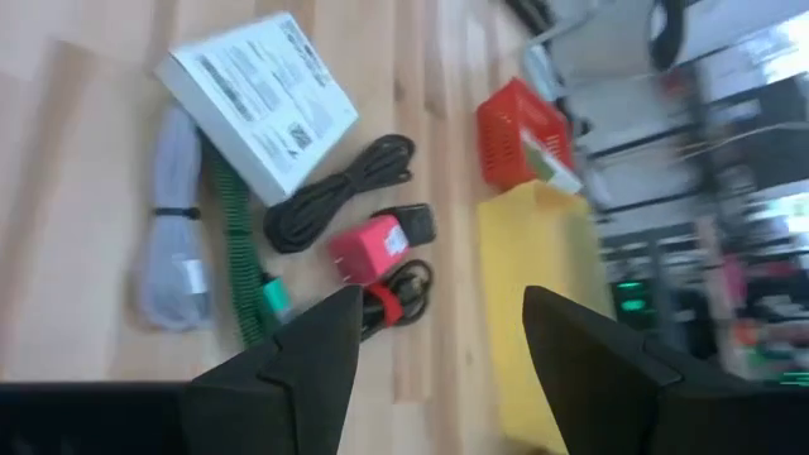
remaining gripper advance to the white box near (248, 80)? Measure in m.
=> Looks like 0.134 metres.
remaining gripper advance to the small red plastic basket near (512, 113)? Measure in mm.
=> Roughly 351 millimetres.
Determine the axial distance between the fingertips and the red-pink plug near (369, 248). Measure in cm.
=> 14.1 centimetres in the pointing direction.
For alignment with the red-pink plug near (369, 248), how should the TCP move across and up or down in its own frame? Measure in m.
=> You'd move 0.034 metres to the left and 0.046 metres down.
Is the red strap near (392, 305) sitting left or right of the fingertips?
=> left
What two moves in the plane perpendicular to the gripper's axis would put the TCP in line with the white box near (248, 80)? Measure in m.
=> The alignment correction needed for the white box near (248, 80) in the tool frame is 0.094 metres to the left and 0.054 metres up.
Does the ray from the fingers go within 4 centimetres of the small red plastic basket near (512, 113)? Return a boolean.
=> false
